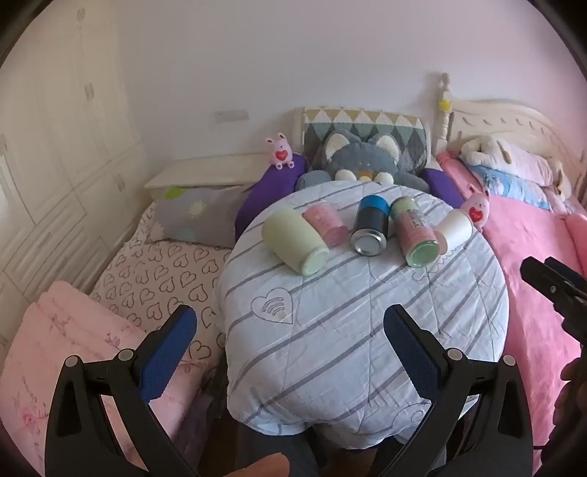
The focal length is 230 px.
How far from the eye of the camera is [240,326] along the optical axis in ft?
1.028

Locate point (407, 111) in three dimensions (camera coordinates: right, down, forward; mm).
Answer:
(684, -745, 1012)

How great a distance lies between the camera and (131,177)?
1.534 m

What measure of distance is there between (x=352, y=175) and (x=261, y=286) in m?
0.789

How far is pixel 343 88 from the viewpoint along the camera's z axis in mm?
1035

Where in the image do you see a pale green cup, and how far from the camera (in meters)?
(293, 239), 0.349 meters

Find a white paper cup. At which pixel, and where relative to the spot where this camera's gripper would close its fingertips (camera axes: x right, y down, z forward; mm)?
(452, 230), offset (307, -54, 213)

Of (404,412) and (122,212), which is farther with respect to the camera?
(122,212)

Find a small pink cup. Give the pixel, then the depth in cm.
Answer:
[325,222], 39.0 cm

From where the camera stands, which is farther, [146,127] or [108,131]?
[146,127]

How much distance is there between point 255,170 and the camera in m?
1.272

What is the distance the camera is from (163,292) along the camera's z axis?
0.902 metres

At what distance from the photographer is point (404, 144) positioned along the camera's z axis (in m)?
0.973

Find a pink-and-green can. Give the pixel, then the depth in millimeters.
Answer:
[415,234], 339 millimeters

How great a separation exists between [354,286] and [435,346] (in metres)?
0.282

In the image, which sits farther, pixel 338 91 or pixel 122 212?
pixel 122 212

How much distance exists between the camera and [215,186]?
4.053 feet

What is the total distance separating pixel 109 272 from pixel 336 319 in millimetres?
1330

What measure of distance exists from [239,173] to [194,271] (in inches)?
24.58

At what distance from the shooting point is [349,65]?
0.926 meters

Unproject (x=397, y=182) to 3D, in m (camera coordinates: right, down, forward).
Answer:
(0.497, -0.272, 0.930)
